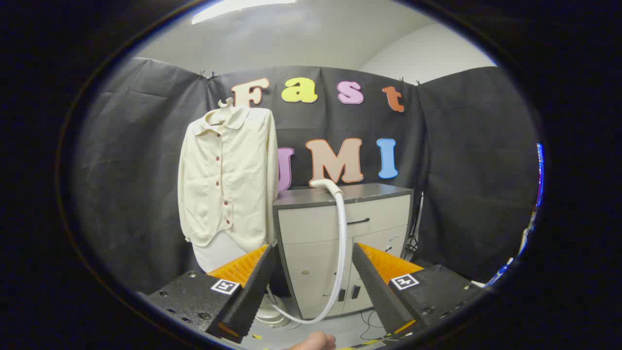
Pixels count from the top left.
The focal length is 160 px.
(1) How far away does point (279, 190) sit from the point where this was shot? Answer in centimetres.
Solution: It's roughly 94.2 centimetres from the lens.
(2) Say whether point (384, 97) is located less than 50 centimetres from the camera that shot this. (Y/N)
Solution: N.
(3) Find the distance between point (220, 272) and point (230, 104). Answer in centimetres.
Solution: Around 70.4 centimetres, point to point.
